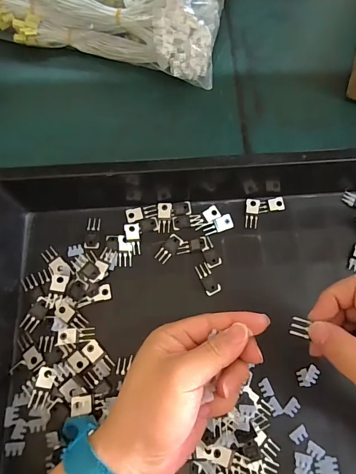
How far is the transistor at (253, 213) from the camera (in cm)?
39.4
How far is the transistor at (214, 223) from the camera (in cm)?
38.7
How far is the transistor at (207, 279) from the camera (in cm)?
36.8
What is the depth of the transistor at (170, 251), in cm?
37.7
